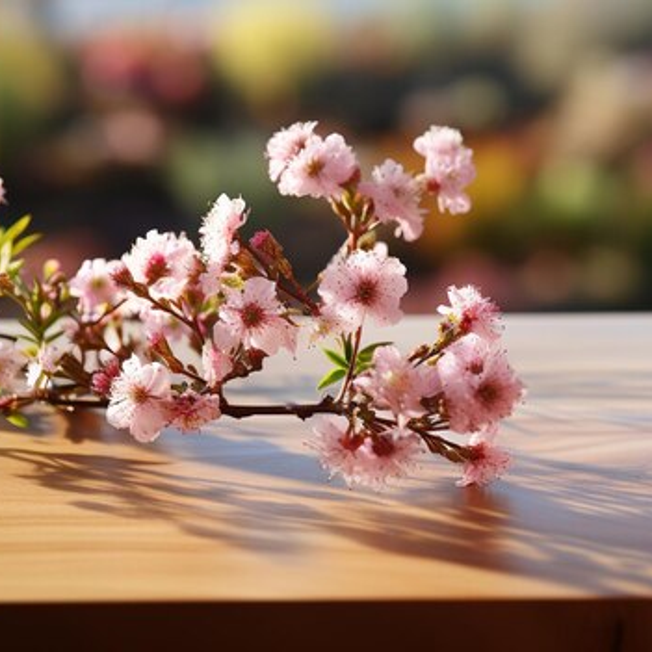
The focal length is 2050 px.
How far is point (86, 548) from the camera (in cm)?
50.8
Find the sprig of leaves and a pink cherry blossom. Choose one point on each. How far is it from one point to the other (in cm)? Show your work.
Sprig of leaves: pixel (348, 361), depth ~ 57.4 cm
Pink cherry blossom: pixel (363, 452), depth ~ 54.2 cm
Offset in the image plane ~ 2.4 cm
Depth offset = 57.4 - 54.2 = 3.2 cm
Distance = sqrt(offset in the image plane**2 + depth offset**2) = sqrt(2.4**2 + 3.2**2) = 4.0 cm
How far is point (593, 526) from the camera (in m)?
0.53
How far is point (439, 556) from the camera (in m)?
0.50
